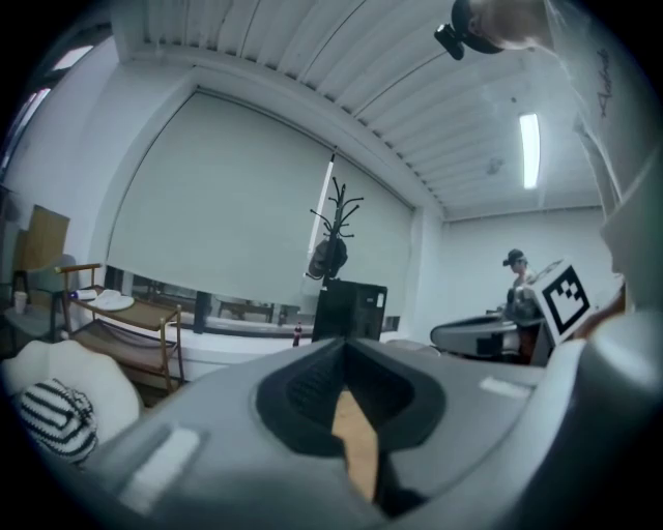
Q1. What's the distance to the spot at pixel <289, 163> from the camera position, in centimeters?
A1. about 145.7 cm

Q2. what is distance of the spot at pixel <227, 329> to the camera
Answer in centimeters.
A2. about 120.1 cm

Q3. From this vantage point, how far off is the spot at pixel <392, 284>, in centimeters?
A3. about 231.8 cm

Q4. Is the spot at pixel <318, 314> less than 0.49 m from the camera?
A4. no

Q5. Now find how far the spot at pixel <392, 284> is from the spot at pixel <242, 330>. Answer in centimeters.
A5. about 205.5 cm

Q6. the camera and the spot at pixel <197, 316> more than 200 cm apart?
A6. no

